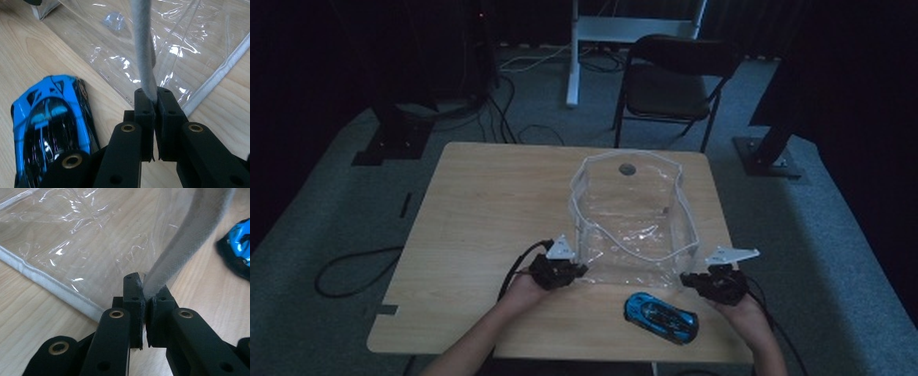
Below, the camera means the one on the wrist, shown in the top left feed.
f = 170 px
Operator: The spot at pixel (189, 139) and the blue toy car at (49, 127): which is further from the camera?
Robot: The blue toy car at (49, 127) lies farther out.
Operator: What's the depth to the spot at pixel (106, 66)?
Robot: 19.6 cm from the camera.
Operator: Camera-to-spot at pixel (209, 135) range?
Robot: About 6.5 cm from the camera.
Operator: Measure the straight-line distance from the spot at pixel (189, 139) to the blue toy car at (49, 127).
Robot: ~12.0 cm
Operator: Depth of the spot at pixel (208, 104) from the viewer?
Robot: Roughly 15.5 cm from the viewpoint.
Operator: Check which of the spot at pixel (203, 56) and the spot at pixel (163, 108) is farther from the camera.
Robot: The spot at pixel (203, 56) is further.
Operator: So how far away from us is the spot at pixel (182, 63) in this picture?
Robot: Close to 18.0 cm.
